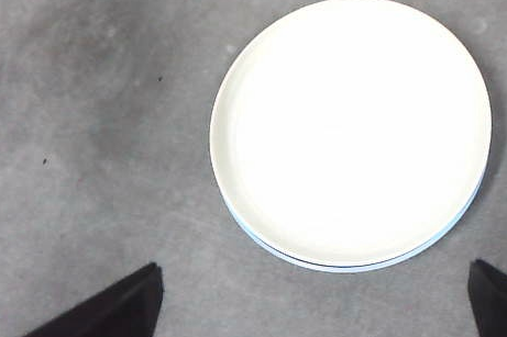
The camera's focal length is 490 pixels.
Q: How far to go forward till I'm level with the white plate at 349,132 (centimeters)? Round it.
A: 26 centimeters
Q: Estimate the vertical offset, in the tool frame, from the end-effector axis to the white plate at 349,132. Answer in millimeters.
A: 48 millimeters down
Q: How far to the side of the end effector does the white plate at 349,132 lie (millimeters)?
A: 26 millimeters right
